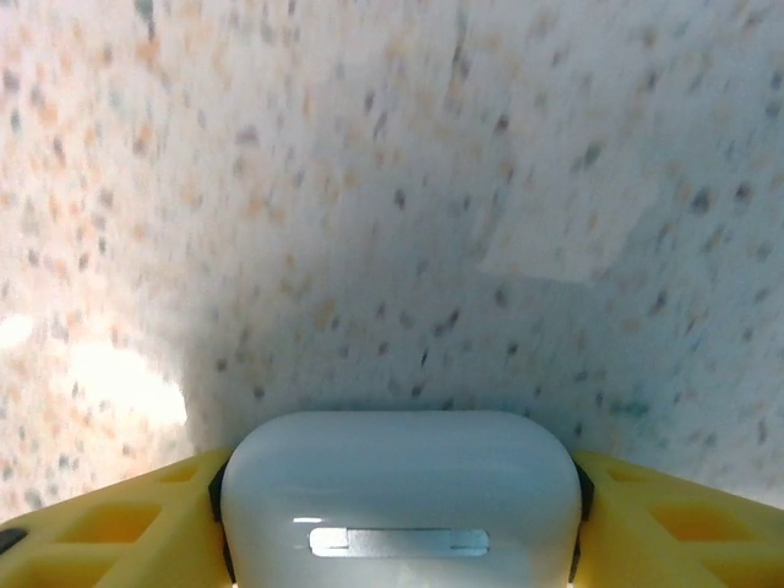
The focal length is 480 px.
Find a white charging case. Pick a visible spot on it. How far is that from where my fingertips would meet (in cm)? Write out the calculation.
Where the fingertips would meet: at (400, 477), depth: about 9.3 cm
White charging case: at (338, 499), depth: about 7.2 cm
Ahead = object depth - fingertip depth = 7.2 - 9.3 = -2.1 cm
Right of the fingertips: about -1.0 cm
Down from the fingertips: about -0.4 cm
Total distance = sqrt(ahead^2 + right^2 + down^2) = sqrt((-2.1)^2 + (-1.0)^2 + (-0.4)^2) = 2.4 cm
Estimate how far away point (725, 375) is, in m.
0.086
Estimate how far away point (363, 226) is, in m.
0.079
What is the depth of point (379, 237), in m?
0.080
